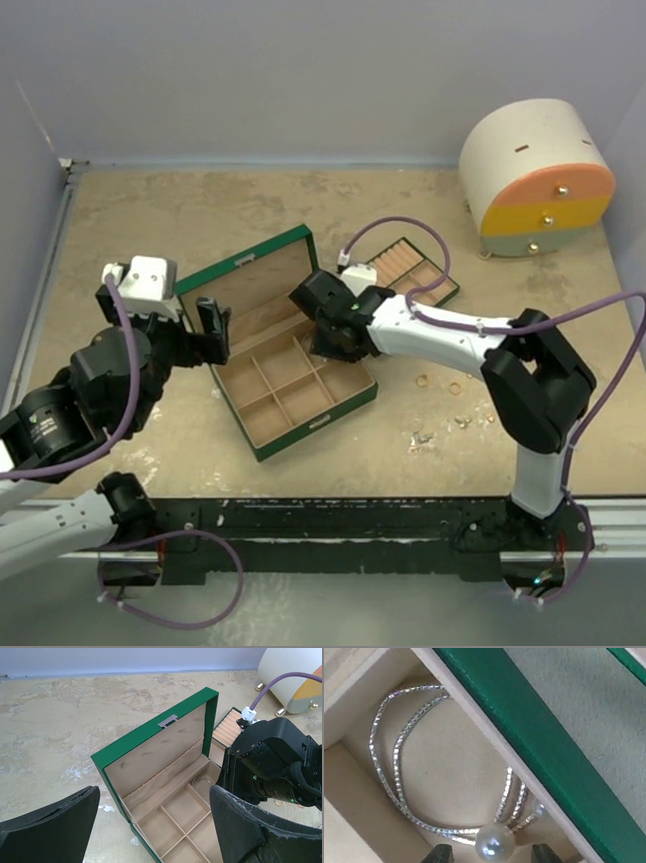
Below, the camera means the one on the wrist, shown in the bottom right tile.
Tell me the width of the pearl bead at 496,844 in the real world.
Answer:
~1.5 centimetres
